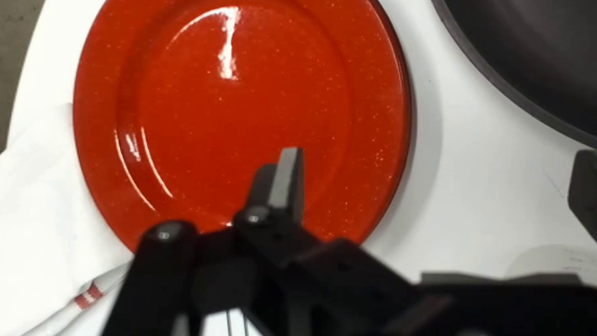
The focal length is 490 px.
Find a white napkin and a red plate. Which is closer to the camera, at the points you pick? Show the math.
White napkin: at (36, 245), depth ≈ 40.1 cm
Red plate: at (244, 65), depth ≈ 35.8 cm
Depths: 35.8 < 40.1
Closer to the camera: red plate
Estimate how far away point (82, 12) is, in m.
0.423
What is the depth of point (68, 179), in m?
0.398
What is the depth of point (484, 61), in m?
0.262
